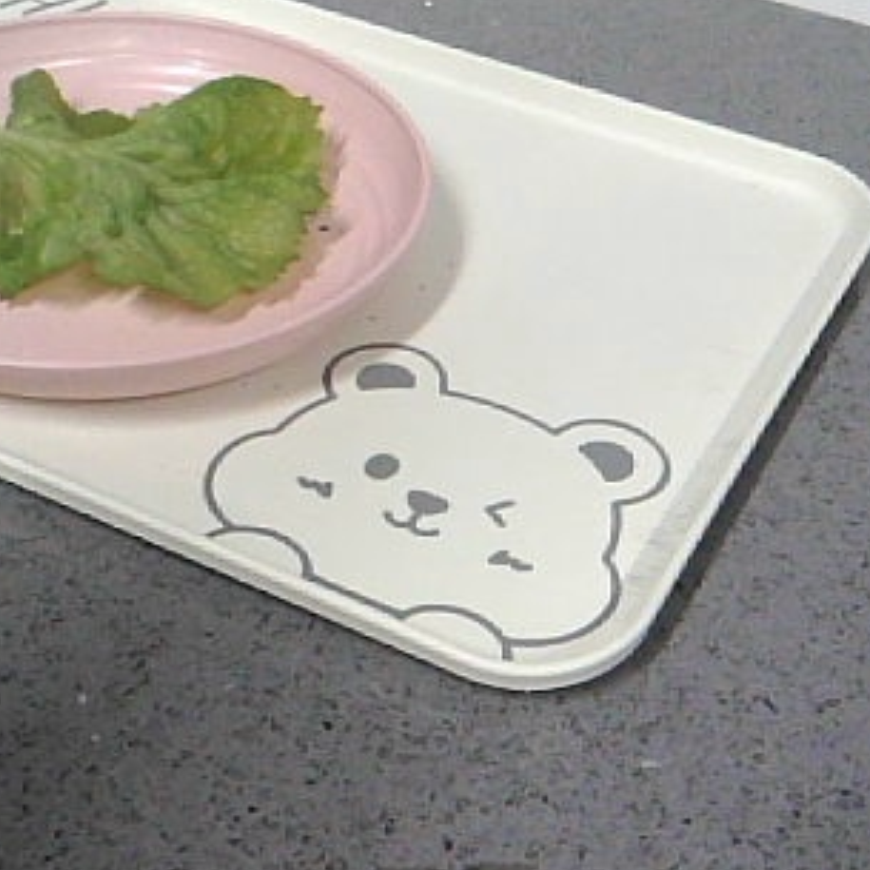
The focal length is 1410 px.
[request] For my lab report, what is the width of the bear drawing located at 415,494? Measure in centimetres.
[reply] Best guess: 10 centimetres.
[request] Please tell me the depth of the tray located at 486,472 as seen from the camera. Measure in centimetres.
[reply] Close to 39 centimetres.
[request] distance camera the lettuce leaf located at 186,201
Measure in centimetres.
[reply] The depth is 44 centimetres.
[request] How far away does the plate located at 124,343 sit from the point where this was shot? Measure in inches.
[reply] The depth is 16 inches.
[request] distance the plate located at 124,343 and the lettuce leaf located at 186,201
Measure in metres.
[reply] Looks like 0.06 metres.
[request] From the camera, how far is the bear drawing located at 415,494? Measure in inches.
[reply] Looks like 15 inches.
